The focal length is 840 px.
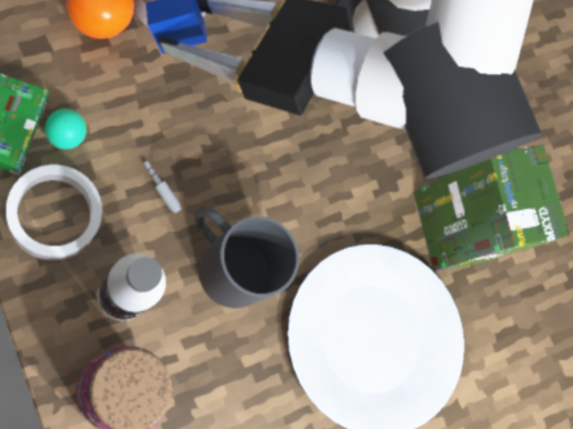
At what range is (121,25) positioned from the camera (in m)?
0.89

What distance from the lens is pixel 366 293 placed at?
95.6 centimetres

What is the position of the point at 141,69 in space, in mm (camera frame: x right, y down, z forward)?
(-164, -164, 933)

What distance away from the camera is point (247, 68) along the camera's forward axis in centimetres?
69.4

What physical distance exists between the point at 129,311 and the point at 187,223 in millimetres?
158

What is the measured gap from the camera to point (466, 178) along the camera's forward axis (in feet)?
2.94

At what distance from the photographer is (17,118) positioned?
851 mm

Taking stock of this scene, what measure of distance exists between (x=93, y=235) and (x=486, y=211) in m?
0.40

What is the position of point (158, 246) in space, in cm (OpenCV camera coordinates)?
(-13.8, 3.5, 89.7)

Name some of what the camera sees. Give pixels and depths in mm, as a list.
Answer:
- mug (247, 260): 921 mm
- box (0, 121): 845 mm
- block (177, 19): 731 mm

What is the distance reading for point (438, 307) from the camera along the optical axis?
967 mm

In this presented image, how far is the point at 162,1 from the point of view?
29.22 inches

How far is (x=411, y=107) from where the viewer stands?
2.079 feet

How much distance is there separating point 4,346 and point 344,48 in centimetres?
112.0
